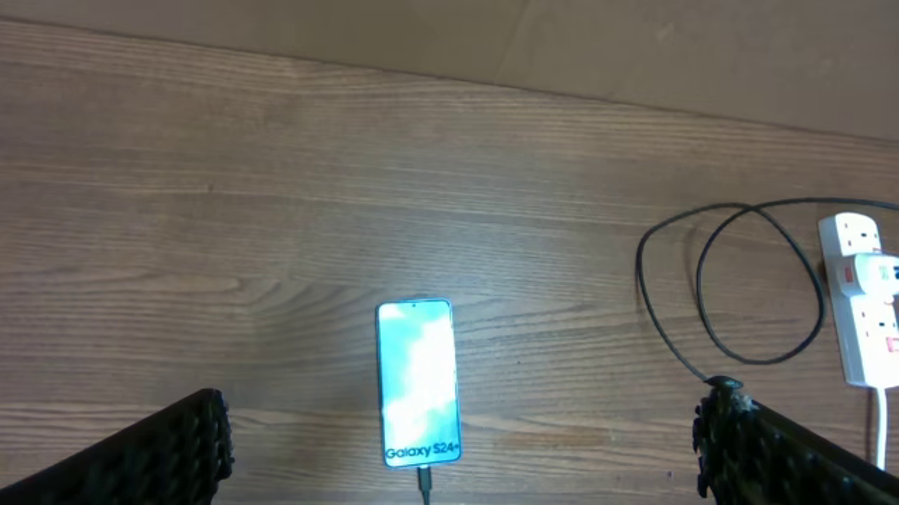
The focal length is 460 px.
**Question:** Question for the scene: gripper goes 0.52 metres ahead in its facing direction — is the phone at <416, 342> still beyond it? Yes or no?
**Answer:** No

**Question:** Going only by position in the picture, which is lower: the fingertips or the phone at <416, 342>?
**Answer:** The fingertips

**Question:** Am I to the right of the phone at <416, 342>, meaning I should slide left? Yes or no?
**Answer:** Yes

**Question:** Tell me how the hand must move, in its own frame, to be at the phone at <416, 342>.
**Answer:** 0.035 metres to the left / 0.211 metres down / 0.303 metres forward

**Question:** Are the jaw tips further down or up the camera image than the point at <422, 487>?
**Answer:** Up

